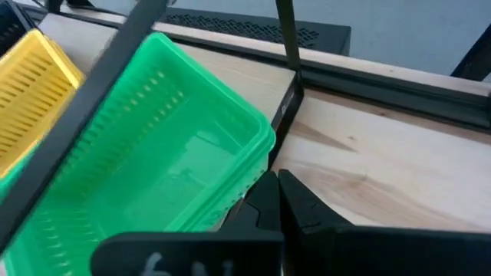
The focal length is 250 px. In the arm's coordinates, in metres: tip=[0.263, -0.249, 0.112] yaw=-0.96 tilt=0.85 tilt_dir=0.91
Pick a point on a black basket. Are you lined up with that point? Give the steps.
Black basket: pixel (16, 22)
Going straight down, the gripper lands at: (306, 218)
Gap right in the image ≈ -0.280 m
Gap up in the image ≈ 0.205 m
Image right, in the arm's axes = (cos(yaw), sin(yaw)) = (cos(-0.96), sin(-0.96)) = (0.574, -0.819)
Image up, in the arm's axes = (-sin(yaw), cos(yaw)) = (0.819, 0.574)
Move = gap right × image right + gap up × image up = -0.280 × (0.574, -0.819) + 0.205 × (0.819, 0.574) = (0.007, 0.347) m
Goal = tip + move = (0.263, -0.249) + (0.007, 0.347) = (0.270, 0.098) m
Length of the move = √(0.007² + 0.347²) = 0.347 m
Lined up (within 0.02 m)? 0.347 ≥ 0.02, so no
